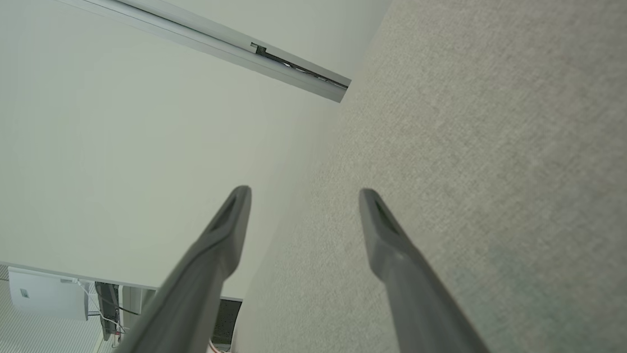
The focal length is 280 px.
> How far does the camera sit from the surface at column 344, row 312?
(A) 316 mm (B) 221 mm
(B) 221 mm
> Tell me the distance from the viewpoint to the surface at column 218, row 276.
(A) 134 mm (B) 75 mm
(B) 75 mm
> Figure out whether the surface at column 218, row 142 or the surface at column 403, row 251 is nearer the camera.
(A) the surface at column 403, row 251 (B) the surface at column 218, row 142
(A) the surface at column 403, row 251
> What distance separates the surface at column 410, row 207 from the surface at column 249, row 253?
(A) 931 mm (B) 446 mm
(A) 931 mm
